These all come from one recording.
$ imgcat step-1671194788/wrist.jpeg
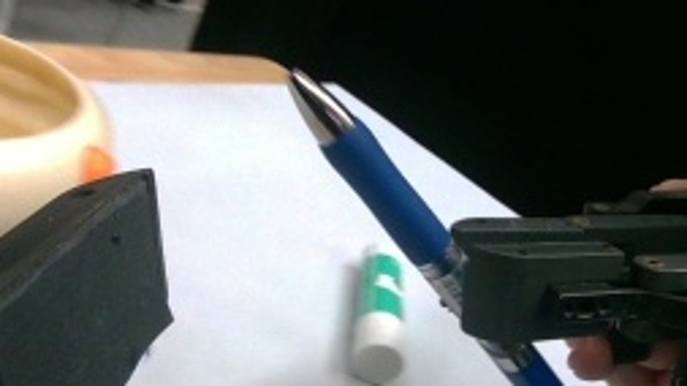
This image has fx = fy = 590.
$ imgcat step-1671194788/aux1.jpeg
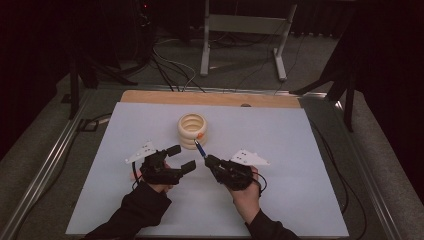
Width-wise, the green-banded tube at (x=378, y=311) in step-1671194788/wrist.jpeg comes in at 2.7 cm.
